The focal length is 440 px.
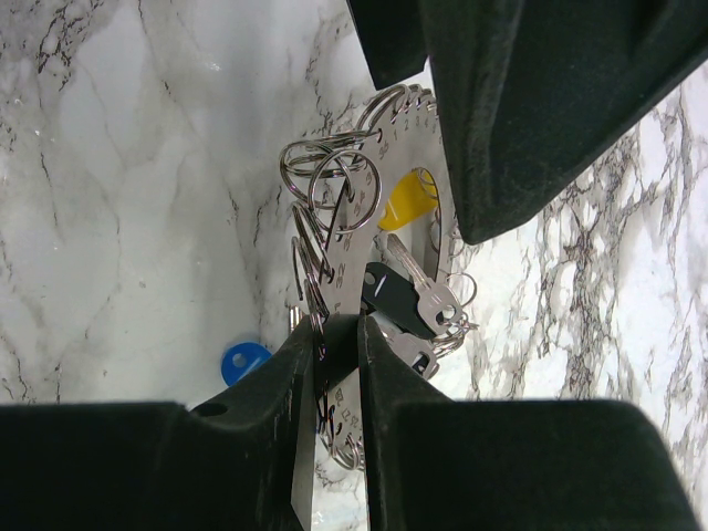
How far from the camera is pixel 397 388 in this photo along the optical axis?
86mm

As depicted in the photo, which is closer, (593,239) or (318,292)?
(318,292)

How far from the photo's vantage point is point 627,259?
12.79 inches

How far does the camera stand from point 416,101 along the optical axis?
157 mm

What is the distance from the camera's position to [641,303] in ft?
1.10

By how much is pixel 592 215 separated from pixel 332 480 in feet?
0.80

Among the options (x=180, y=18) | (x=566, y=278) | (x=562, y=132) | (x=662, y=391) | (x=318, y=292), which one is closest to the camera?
(x=562, y=132)

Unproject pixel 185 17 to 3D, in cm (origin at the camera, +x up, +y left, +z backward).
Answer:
(10.2, 7.0, -17.5)

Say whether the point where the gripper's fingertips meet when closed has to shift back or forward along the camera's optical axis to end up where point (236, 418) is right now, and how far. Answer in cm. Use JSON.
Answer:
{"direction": "back", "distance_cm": 8.1}

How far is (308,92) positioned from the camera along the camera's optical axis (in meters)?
0.20

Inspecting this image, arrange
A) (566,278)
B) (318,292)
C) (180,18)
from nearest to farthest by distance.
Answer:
1. (318,292)
2. (180,18)
3. (566,278)

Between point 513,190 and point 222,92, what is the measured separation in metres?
0.16

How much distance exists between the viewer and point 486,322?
25.8cm

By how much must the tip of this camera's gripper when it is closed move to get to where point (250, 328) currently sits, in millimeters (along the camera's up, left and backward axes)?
(-7, 41, -43)

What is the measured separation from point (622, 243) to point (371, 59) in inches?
11.41

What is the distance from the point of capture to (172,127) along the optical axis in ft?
0.57

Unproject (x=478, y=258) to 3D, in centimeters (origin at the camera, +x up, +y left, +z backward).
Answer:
(0.6, -7.1, -25.4)

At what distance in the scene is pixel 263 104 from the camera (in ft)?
0.63

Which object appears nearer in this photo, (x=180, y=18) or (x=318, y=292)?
(x=318, y=292)

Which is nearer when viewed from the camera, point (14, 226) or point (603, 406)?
point (603, 406)

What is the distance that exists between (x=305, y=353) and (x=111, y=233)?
0.10 m

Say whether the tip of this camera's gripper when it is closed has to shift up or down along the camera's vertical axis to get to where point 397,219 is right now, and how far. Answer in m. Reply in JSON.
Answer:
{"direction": "up", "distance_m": 0.043}

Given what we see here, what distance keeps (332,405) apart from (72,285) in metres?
0.11

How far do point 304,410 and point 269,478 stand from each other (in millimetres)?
35

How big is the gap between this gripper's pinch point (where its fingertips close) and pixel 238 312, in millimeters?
61

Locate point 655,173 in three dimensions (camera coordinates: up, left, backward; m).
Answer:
(0.075, -0.236, -0.339)

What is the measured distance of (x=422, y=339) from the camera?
0.652ft
